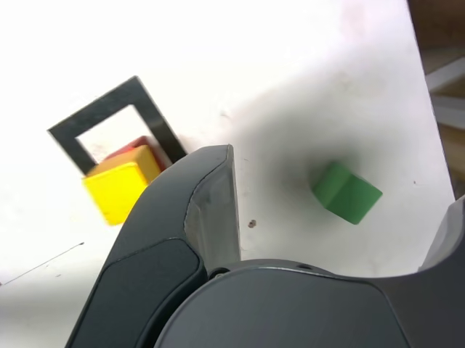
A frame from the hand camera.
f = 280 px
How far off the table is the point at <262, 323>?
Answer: Its height is 22.6 cm.
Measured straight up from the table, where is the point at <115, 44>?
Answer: It's 0.0 cm up.
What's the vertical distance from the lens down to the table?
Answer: The camera is at 26.3 cm.
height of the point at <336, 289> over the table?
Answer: Its height is 22.1 cm.
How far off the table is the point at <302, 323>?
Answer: It's 22.7 cm up.
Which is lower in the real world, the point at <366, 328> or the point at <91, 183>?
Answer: It's the point at <91, 183>.
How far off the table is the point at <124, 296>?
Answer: Its height is 21.3 cm.
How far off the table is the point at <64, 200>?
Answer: It's 0.0 cm up.
